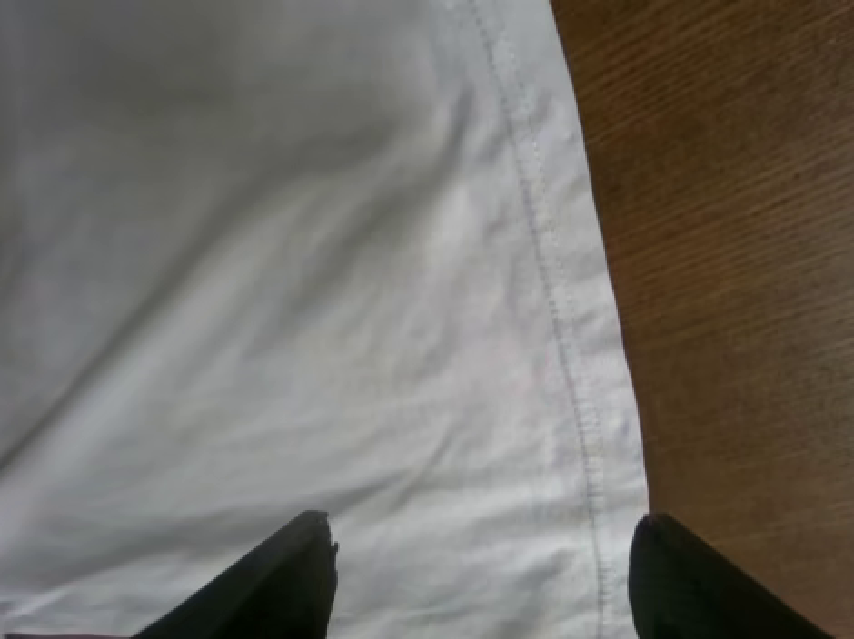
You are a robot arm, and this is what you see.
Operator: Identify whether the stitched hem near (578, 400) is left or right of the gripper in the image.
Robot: right
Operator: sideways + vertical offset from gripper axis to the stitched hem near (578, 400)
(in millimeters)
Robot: 32 millimeters right, 34 millimeters down
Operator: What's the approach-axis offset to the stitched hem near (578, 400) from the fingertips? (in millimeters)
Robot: 97 millimeters
